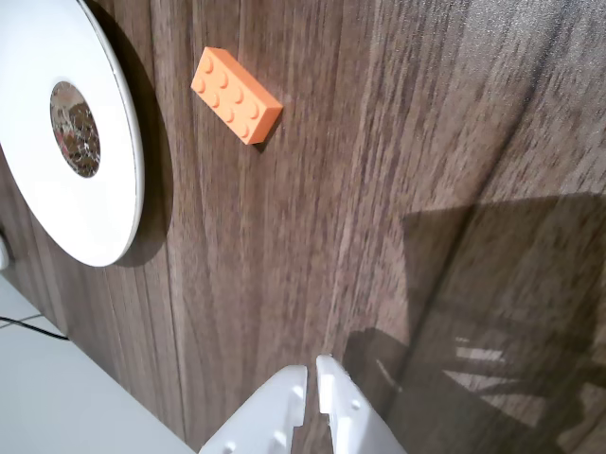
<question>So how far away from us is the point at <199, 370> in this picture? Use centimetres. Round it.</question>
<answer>23 centimetres.</answer>
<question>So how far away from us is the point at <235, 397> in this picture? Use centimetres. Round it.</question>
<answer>22 centimetres.</answer>
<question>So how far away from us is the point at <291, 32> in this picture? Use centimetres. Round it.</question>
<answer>12 centimetres.</answer>
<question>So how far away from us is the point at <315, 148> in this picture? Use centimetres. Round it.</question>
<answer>12 centimetres.</answer>
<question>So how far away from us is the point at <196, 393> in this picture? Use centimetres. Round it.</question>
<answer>25 centimetres.</answer>
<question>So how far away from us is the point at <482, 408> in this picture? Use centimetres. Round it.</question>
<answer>12 centimetres.</answer>
